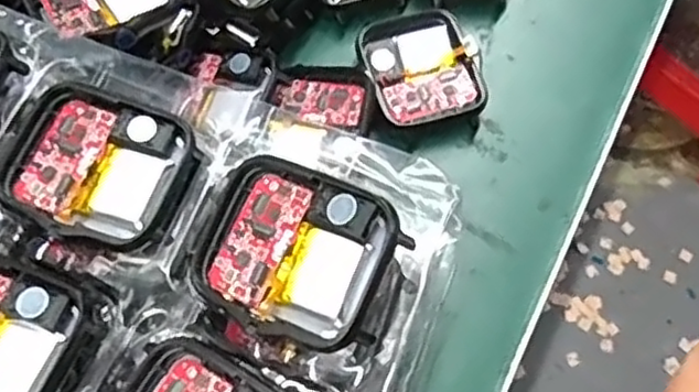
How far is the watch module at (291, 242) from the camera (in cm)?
16.8
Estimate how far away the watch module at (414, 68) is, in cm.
25.4
